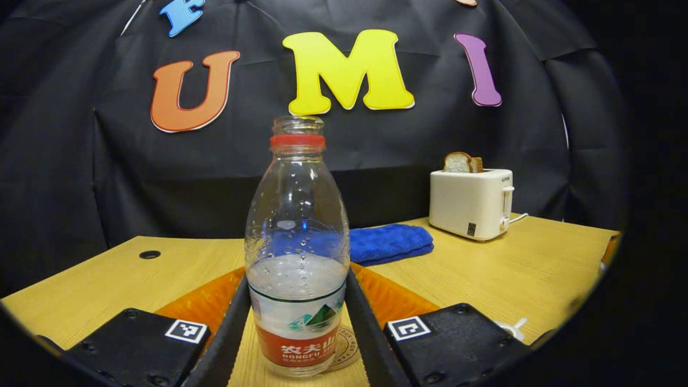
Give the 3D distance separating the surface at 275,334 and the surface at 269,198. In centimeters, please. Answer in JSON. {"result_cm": 8.9}
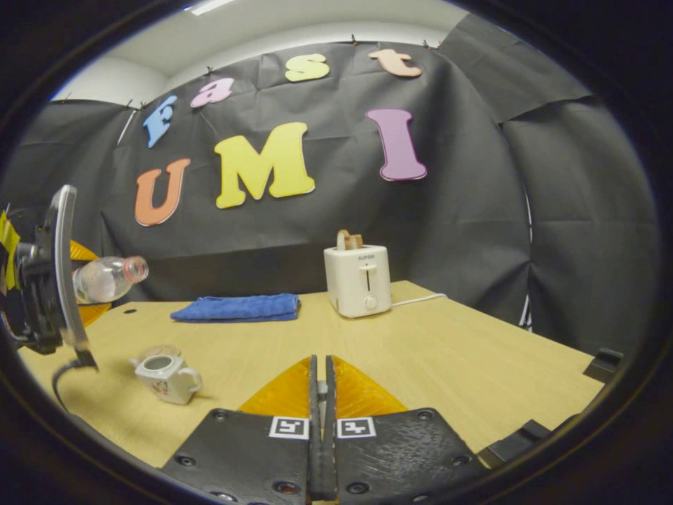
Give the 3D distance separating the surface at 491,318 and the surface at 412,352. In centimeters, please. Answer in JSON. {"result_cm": 21.4}
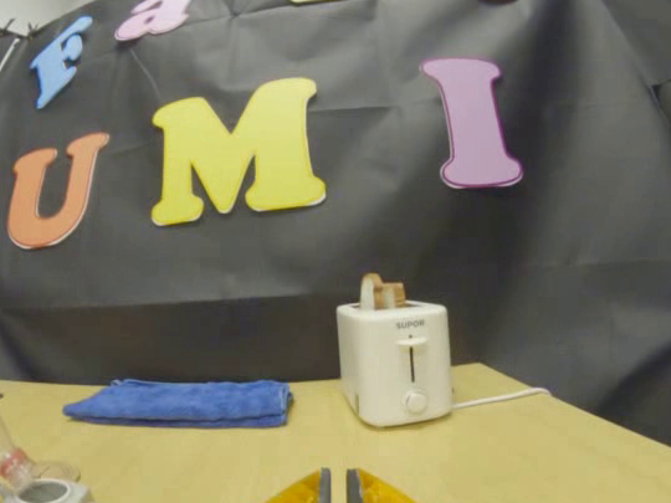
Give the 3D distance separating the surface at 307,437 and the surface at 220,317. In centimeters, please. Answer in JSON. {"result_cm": 34.9}
